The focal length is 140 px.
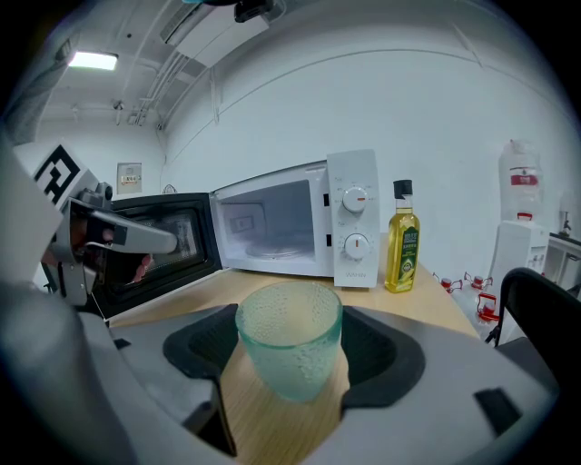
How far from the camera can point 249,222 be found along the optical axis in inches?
21.58

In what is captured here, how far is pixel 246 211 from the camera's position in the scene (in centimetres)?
52.8

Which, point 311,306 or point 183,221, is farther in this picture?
point 183,221

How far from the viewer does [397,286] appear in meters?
0.20

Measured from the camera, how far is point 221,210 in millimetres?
382

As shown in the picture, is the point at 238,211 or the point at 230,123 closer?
the point at 238,211

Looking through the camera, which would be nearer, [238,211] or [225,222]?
[225,222]

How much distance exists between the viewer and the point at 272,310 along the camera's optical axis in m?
0.10

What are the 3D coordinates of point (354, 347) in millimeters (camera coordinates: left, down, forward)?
(-38, 65, 63)

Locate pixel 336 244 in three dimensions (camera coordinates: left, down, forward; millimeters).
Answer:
(-80, 15, 231)

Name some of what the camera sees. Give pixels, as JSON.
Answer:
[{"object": "cup", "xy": [291, 350]}]

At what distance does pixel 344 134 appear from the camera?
0.71 metres

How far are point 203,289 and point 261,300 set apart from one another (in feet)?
0.99

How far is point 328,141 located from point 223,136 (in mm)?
1043

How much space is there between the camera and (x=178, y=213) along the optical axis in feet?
0.96

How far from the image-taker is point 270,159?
960 mm

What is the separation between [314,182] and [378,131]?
0.80 meters

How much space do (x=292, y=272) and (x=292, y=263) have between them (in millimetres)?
20
